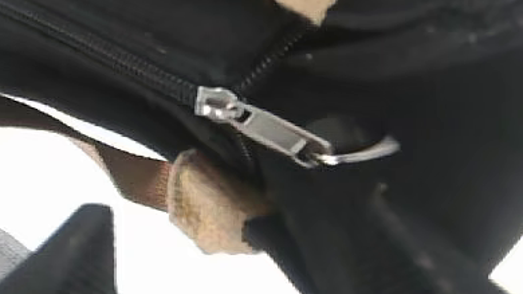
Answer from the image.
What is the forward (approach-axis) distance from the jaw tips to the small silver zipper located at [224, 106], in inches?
1.6 inches
